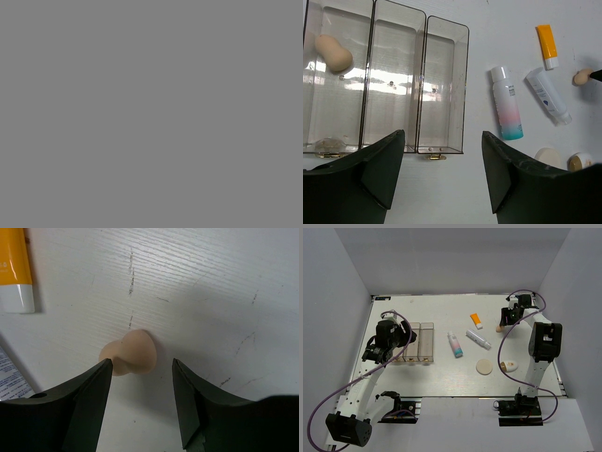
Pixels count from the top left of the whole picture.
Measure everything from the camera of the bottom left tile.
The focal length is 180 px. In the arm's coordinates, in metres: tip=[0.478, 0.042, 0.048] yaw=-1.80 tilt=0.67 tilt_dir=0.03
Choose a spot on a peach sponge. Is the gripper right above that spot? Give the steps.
Peach sponge: pixel (130, 353)
Where the gripper would land: (142, 362)
Gap right in the picture ~ -0.009 m
Gap up in the picture ~ 0.008 m
Picture right, in the arm's axes = (cos(yaw), sin(yaw)) = (cos(-1.80), sin(-1.80)) = (-0.227, -0.974)
Picture up, in the arm's axes = (-sin(yaw), cos(yaw)) = (0.974, -0.227)
Move = gap right * picture right + gap up * picture up = -0.009 * (-0.227, -0.974) + 0.008 * (0.974, -0.227) = (0.010, 0.007) m
New position = tip + move = (0.478, 0.042) + (0.010, 0.007) = (0.488, 0.049) m
Distance to move = sqrt(0.010**2 + 0.007**2) = 0.012 m
Lined up (within 0.02 m)? 0.012 < 0.02, so yes
